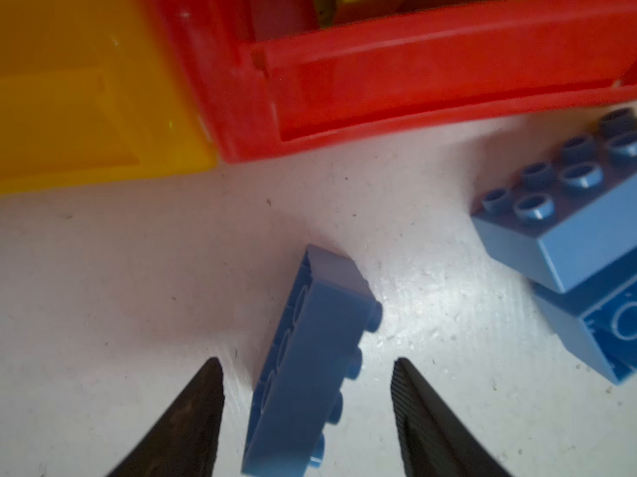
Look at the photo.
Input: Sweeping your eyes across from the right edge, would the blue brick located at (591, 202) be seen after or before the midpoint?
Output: Before
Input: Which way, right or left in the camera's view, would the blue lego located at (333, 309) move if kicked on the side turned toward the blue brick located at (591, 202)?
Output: Left
